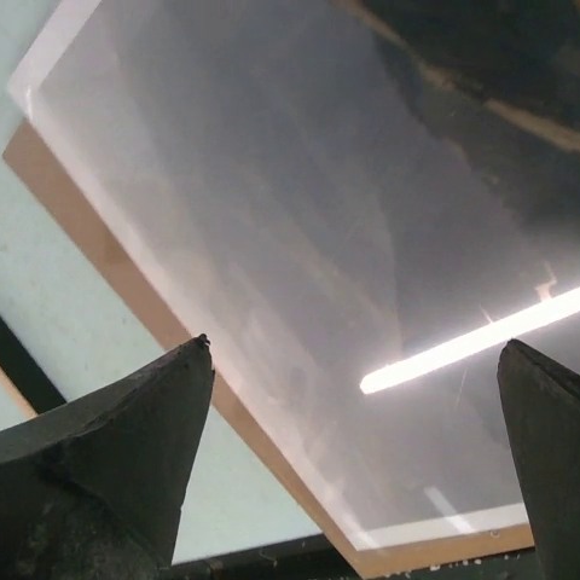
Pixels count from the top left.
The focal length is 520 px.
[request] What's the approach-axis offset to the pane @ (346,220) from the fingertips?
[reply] Around 2.8 in forward.
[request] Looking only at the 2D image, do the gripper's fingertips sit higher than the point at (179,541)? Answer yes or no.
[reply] Yes.
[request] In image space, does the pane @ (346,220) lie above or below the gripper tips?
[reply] The pane @ (346,220) appears above the gripper tips in the frame.
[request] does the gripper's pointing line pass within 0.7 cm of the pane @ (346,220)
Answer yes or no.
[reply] no
